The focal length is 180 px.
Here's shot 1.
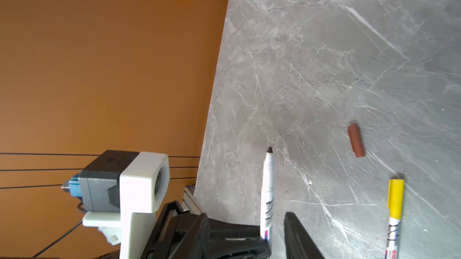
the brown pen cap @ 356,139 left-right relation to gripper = Right
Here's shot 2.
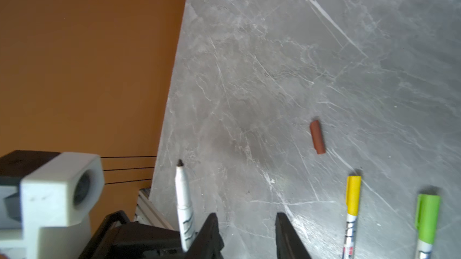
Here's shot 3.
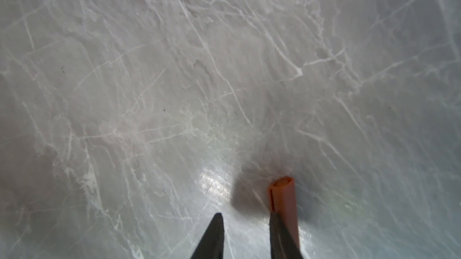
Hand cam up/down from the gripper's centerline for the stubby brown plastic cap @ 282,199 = Up
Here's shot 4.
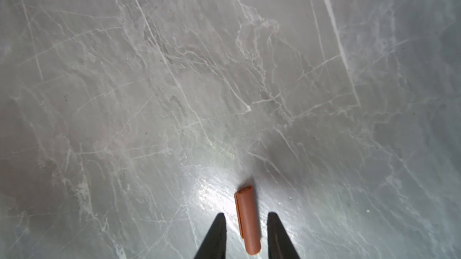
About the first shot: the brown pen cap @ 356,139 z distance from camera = 246 mm
